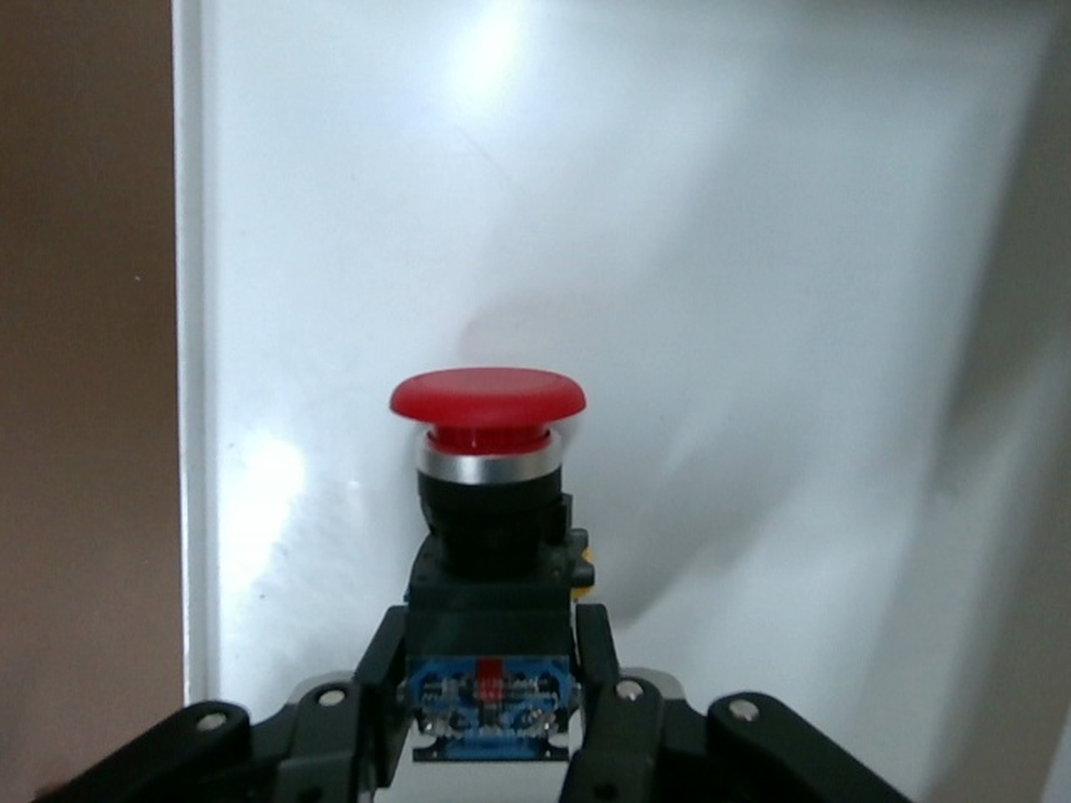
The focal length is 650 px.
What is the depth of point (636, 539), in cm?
17.4
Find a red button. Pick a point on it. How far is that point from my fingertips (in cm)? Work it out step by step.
Where the fingertips would meet: at (496, 639), depth: about 16.4 cm
Red button: at (481, 410), depth: about 12.4 cm
Ahead = object depth - fingertip depth = 12.4 - 16.4 = -4.0 cm
Right of the fingertips: about 0.0 cm
Down from the fingertips: about -5.8 cm
Total distance = sqrt(ahead^2 + right^2 + down^2) = sqrt((-4.0)^2 + 0.0^2 + (-5.8)^2) = 7.0 cm
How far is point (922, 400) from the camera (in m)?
0.16
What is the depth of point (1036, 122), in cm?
14.8
